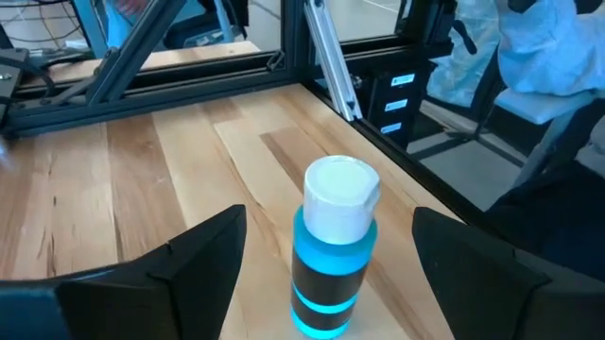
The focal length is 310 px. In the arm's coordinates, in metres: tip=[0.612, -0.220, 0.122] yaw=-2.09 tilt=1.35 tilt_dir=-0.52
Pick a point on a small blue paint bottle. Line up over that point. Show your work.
Small blue paint bottle: pixel (330, 247)
Where the gripper would land: (332, 225)
Offset right in the picture ≈ 0.000 m
Offset up in the picture ≈ -0.001 m
Picture right, in the arm's axes = (cos(yaw), sin(yaw)) = (cos(-2.09), sin(-2.09)) = (-0.496, -0.868)
Picture up, in the arm's axes = (-sin(yaw), cos(yaw)) = (0.868, -0.496)
Move = offset right × picture right + offset up × picture up = 0.000 × (-0.496, -0.868) + (-0.001) × (0.868, -0.496) = (-0.001, 0.000) m
Goal = tip + move = (0.612, -0.220) + (-0.001, 0.000) = (0.611, -0.220) m
Distance to move = √((-0.001)² + 0.000²) = 0.001 m
Lined up before moving (within 0.02 m)? 0.001 < 0.02, so yes
